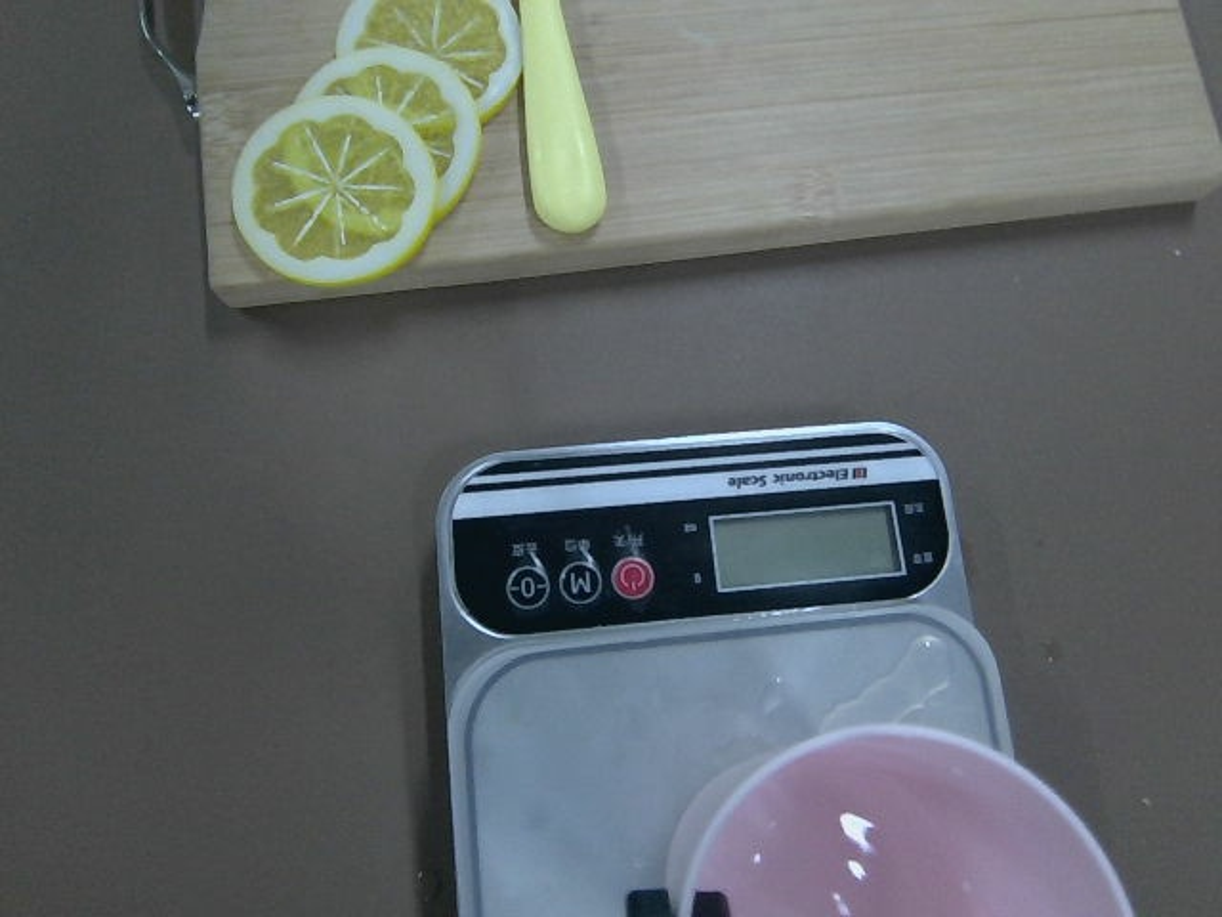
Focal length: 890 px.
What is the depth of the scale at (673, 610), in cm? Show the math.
True size ≈ 14.1 cm
Edge pixels: (448, 694), (988, 649)
Size in the image = √((988 − 448)² + (694 − 649)²) = 542 px
Distance from the camera = focal length × true size ÷ size in the image = 890 × 14.1 ÷ 542 = 23.2 cm
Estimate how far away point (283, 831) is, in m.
0.245
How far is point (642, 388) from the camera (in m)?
0.279
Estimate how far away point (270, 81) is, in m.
0.273
